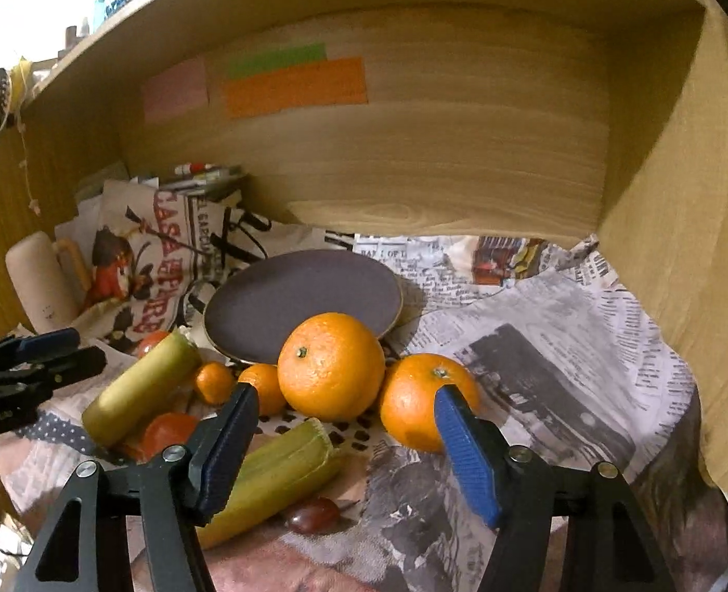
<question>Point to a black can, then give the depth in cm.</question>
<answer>not found</answer>
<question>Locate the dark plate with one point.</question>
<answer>(302,299)</answer>
